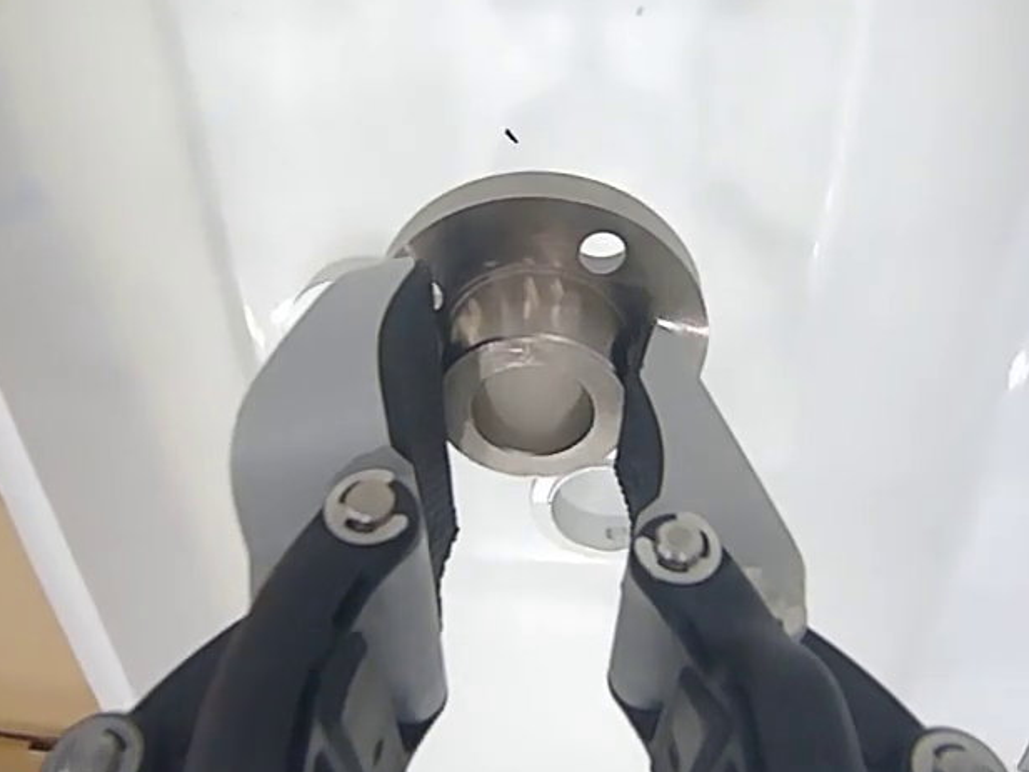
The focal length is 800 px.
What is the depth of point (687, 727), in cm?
8.3
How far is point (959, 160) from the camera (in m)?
0.200
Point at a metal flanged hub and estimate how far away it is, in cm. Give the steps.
Location: (544, 267)
Edges: (518, 175), (604, 459)
Apparent size = √((604 − 518)² + (459 − 175)²) = 297 px
Actual size ≈ 4.9 cm
Distance = focal length × actual size ÷ apparent size = 800 × 4.9 ÷ 297 = 13.2 cm
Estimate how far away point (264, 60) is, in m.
0.209
